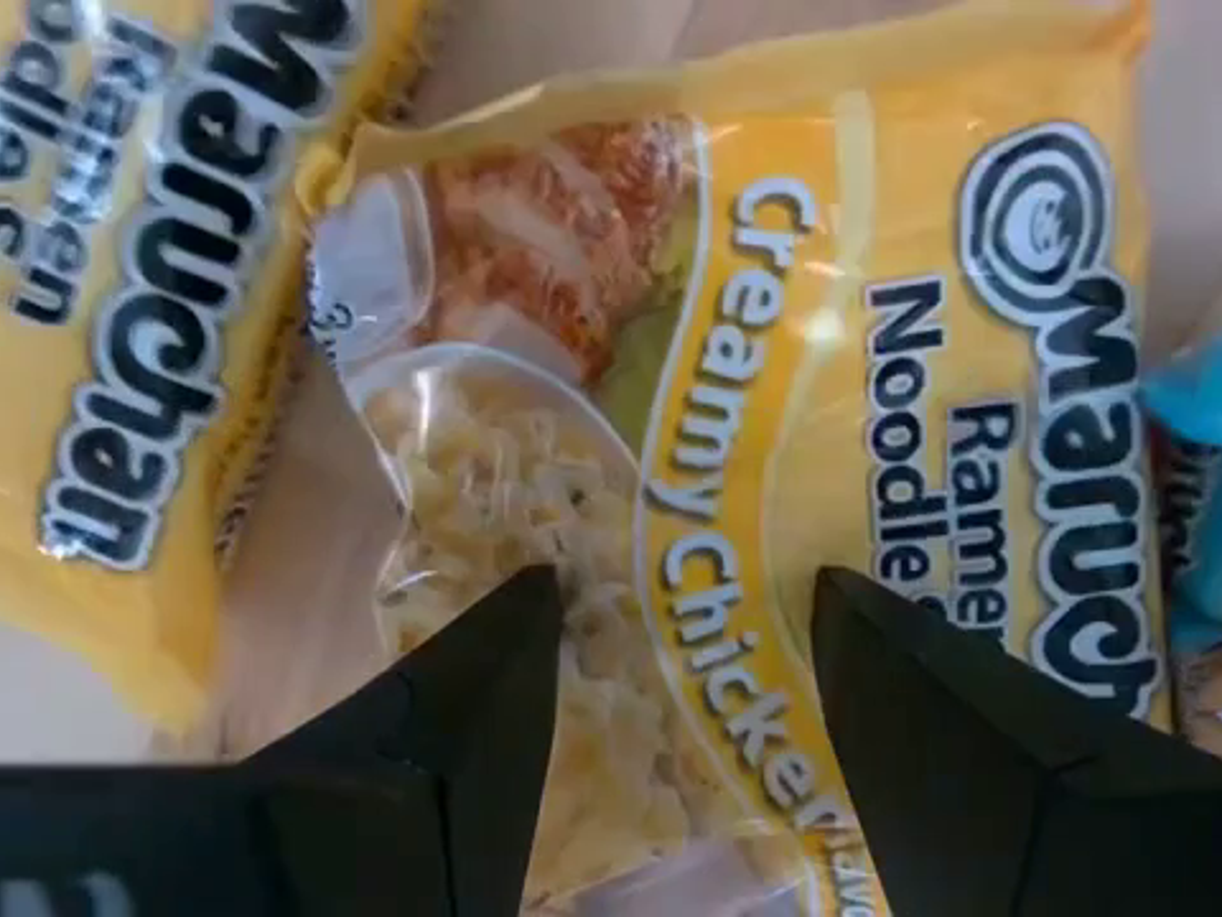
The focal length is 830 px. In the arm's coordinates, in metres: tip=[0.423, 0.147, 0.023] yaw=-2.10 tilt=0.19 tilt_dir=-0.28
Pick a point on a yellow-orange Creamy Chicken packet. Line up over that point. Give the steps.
Yellow-orange Creamy Chicken packet: at (808, 459)
Going straight down, the gripper lands at: (691, 604)
Offset right in the picture ≈ 0.014 m
Offset up in the picture ≈ 0.019 m
Picture right, in the arm's axes = (cos(yaw), sin(yaw)) = (cos(-2.10), sin(-2.10)) = (-0.505, -0.863)
Picture up, in the arm's axes = (-sin(yaw), cos(yaw)) = (0.863, -0.505)
Move = offset right × picture right + offset up × picture up = 0.014 × (-0.505, -0.863) + 0.019 × (0.863, -0.505) = (0.009, -0.022) m
New position = tip + move = (0.423, 0.147) + (0.009, -0.022) = (0.432, 0.125) m
Distance to move = √(0.009² + (-0.022)²) = 0.024 m
Lined up before the move (within 0.02 m)? 0.024 ≥ 0.02, so no
